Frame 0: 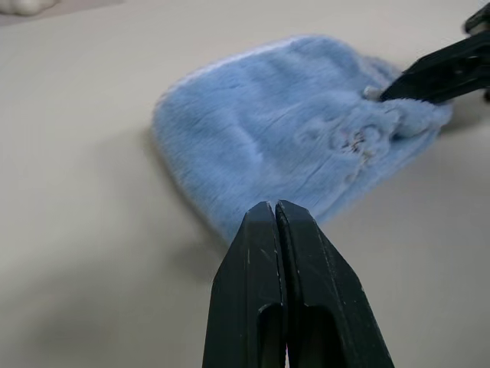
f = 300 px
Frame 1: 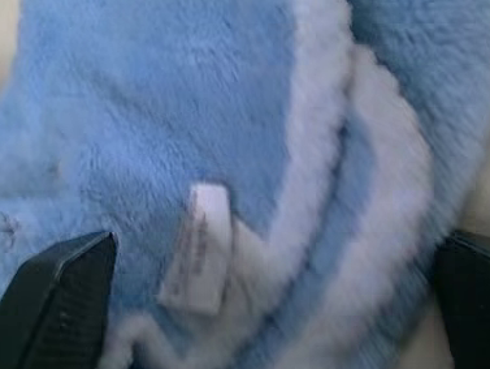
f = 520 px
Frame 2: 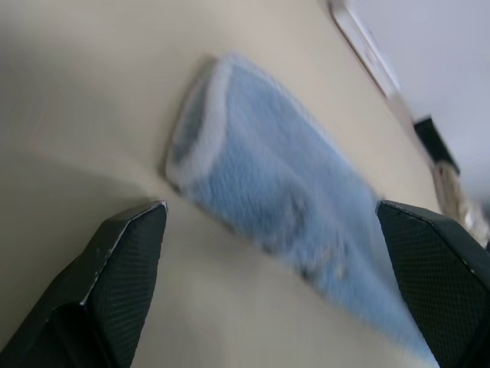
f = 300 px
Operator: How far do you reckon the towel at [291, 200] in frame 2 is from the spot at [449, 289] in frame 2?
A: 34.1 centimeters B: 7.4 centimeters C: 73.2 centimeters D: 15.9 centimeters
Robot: B
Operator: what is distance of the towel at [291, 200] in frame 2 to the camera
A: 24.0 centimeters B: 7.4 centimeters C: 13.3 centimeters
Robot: C
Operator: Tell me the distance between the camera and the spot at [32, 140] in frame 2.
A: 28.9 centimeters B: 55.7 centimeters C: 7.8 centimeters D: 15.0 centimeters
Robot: C
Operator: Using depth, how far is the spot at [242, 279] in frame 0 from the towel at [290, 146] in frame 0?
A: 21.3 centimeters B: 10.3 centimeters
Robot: B
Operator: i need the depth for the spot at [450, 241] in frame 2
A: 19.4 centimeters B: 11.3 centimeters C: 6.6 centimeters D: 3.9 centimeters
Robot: C
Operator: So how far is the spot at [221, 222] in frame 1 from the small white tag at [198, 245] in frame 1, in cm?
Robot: 0.6 centimeters
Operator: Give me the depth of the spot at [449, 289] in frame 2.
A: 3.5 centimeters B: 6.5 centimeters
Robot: B
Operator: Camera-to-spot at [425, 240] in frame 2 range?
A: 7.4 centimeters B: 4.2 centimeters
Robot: A
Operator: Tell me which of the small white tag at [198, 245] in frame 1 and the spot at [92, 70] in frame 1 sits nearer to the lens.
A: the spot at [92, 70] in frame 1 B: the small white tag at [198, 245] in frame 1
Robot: B
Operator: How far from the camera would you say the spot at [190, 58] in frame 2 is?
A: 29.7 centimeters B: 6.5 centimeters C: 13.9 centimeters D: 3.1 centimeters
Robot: C
